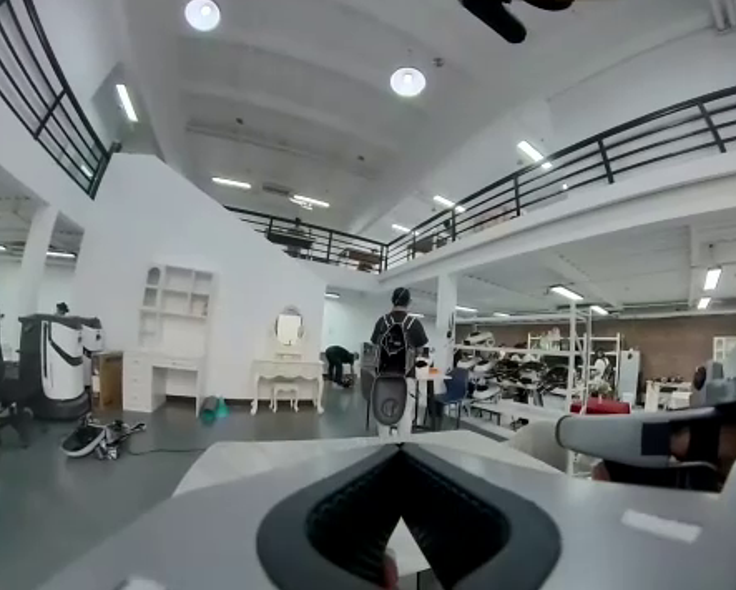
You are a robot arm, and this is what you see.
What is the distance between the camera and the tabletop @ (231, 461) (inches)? 25.4 in.
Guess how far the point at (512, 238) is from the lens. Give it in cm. 279.8 cm.
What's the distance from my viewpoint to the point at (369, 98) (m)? 4.499 m.
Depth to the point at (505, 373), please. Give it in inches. 111.4 in.
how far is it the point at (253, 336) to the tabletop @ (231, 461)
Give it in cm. 310.4 cm.
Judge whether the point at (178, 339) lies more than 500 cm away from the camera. No.
